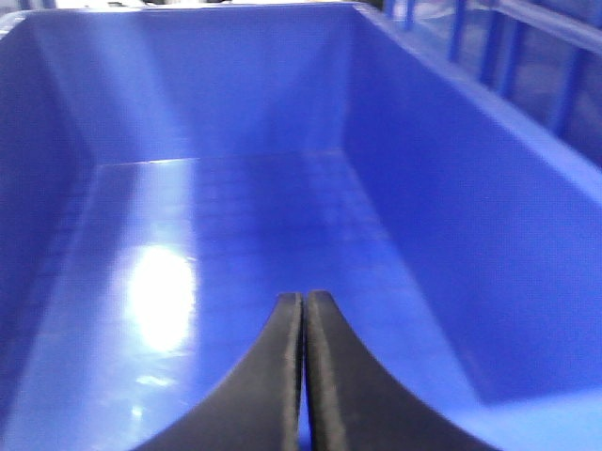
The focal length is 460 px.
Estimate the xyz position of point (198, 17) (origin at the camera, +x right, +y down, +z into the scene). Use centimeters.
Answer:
(-10.2, -19.5, 47.3)

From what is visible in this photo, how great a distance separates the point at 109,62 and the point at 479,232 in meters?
0.398

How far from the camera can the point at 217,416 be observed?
6.6 cm

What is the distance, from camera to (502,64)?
0.543 metres

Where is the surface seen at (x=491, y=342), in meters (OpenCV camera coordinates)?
(0.116, 0.080, 0.284)

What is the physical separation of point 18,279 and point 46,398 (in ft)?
0.373

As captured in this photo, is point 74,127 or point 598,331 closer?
point 598,331

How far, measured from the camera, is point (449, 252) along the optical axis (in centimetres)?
32.8

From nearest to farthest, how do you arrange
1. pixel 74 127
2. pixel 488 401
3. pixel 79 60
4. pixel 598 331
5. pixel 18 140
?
pixel 598 331 → pixel 488 401 → pixel 18 140 → pixel 79 60 → pixel 74 127

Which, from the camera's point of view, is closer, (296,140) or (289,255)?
(289,255)

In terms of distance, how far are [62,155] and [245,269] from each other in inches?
9.65

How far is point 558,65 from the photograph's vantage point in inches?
17.92

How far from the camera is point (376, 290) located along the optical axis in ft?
1.262

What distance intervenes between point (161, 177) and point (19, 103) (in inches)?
6.24

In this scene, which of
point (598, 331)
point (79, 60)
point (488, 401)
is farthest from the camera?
point (79, 60)

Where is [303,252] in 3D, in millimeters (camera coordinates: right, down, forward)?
(4, 38, 424)

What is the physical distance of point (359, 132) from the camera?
51.2cm

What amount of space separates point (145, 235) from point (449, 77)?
11.83 inches

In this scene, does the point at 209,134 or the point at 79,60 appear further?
the point at 209,134

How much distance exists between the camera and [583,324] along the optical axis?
20.7 cm

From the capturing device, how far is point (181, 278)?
1.300ft

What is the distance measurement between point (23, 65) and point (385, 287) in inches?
14.80

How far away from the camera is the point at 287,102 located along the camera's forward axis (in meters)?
0.541
